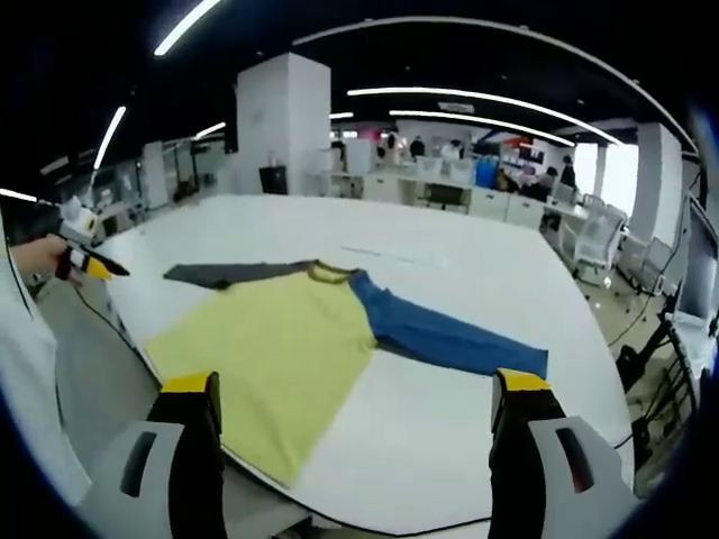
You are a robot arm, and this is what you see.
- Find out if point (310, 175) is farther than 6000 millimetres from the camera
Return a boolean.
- False
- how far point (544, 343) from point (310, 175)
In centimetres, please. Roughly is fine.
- 332 centimetres
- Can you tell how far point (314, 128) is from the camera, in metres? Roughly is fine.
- 2.96 metres
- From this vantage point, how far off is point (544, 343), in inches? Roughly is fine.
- 13 inches
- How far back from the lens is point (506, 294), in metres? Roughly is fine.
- 0.47 metres
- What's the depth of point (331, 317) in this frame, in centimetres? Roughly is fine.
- 42 centimetres
